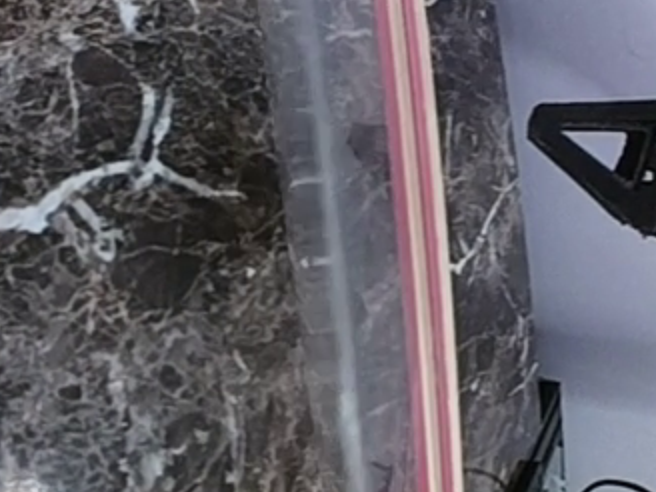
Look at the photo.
In this photo, of the surface at x=377, y=143 and the surface at x=627, y=431, the more distant one is the surface at x=627, y=431.
distance from the surface at x=655, y=221 to the surface at x=55, y=13 is roughly 0.26 m
The estimated depth of the surface at x=623, y=301 from the camera is 0.60 m.
The surface at x=55, y=13 has a depth from the camera of 0.17 m.
